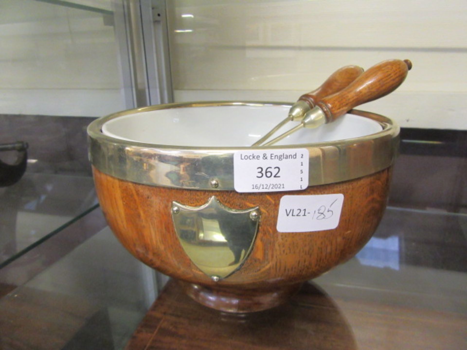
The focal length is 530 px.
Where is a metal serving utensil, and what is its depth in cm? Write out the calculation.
Position in the image: (353, 94)
Edges: (262, 145), (411, 62)
Apparent span = √((411 − 262)² + (145 − 62)²) = 171 px
Real span ≈ 13.6 cm
Distance from the camera = focal length × real span ÷ apparent span = 530 × 13.6 ÷ 171 = 42.2 cm
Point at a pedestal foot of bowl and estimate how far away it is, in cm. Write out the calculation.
Position in the image: (240, 297)
Edges: (185, 291), (296, 292)
Apparent span = √((296 − 185)² + (292 − 291)²) = 111 px
Real span ≈ 8.7 cm
Distance from the camera = focal length × real span ÷ apparent span = 530 × 8.7 ÷ 111 = 41.5 cm
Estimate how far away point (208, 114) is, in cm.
50.2
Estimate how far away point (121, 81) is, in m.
0.632
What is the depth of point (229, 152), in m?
0.317
